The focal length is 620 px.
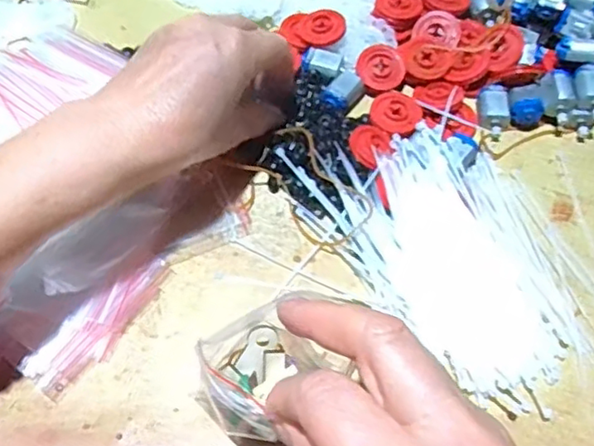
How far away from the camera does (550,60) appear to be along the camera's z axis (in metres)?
0.41

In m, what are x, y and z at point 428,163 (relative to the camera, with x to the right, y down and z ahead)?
(0.079, -0.036, 0.373)

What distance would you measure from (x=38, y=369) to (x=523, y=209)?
293 mm

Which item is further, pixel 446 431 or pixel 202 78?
pixel 202 78

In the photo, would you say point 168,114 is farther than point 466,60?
No

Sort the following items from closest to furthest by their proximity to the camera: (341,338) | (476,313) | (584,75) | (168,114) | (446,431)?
(446,431)
(341,338)
(168,114)
(476,313)
(584,75)

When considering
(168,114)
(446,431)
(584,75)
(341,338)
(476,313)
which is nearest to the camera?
(446,431)

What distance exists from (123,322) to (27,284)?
0.194 feet

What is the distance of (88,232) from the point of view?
365 millimetres

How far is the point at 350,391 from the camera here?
0.20 m

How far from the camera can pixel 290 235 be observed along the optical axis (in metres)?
0.37

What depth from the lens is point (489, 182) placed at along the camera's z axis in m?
0.38

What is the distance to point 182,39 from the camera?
320mm

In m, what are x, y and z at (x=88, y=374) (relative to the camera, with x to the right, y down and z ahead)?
(-0.113, 0.082, 0.331)

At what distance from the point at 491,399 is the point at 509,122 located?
18.1 cm

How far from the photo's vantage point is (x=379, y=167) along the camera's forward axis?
0.37 meters

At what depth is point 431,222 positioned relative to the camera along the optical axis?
0.36 metres

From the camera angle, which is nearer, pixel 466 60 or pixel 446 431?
pixel 446 431

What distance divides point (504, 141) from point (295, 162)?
0.14m

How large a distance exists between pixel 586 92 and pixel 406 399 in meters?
0.28

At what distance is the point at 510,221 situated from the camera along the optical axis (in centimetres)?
37.1

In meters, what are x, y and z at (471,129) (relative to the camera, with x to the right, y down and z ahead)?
(0.113, -0.060, 0.402)

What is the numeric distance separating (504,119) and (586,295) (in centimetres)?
12.1
